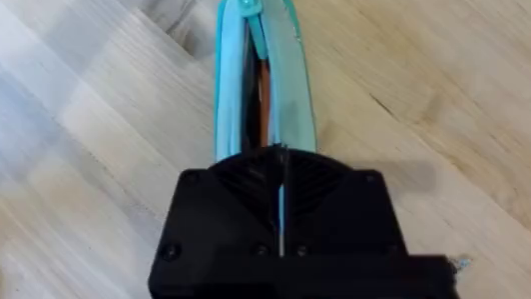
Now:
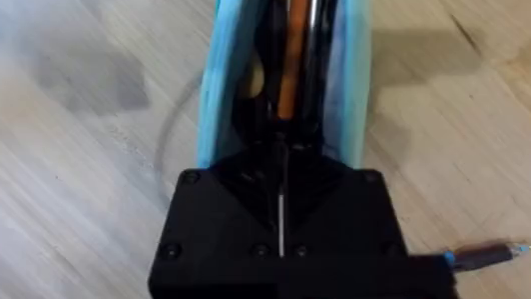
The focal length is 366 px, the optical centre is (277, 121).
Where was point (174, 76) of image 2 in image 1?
[183, 157]
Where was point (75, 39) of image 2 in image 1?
[111, 138]
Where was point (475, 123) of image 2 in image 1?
[405, 167]
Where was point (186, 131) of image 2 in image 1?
hidden
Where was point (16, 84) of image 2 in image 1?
[64, 176]
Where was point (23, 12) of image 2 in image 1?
[74, 123]
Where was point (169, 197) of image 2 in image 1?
hidden
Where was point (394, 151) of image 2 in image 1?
hidden
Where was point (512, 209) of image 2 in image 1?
[449, 231]
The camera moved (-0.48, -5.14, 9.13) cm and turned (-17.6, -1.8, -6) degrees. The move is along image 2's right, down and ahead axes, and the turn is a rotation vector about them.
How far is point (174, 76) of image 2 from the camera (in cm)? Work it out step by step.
Match in image 1: (183, 157)
Lens distortion: small
Corrected for the turn = (183, 157) rotated by (17.6, 1.8, 6) degrees = (196, 34)
Parallax in y = 34 - 76 = -42 px
Pixels from centre = 34 - 121 = -87 px
Depth = (focal length * move down - pixels from centre * move ahead) / parallax = (366 * (-5.14) - (-87) * 9.13) / (-42) = (-1881.24 - (-794.31)) / (-42) = -1086.93 / (-42) = 25.9 cm
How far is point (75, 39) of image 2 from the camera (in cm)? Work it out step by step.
Match in image 1: (111, 138)
Lens distortion: small
Corrected for the turn = (111, 138) rotated by (17.6, 1.8, 6) degrees = (123, 6)
Parallax in x = 123 - 75 = 48 px
Pixels from centre = 123 - 277 = -154 px
Depth = (focal length * move right - pixels from centre * move ahead) / parallax = (366 * (-0.48) - (-154) * 9.13) / 48 = (-175.68 - (-1406.02)) / 48 = 1230.34 / 48 = 25.6 cm
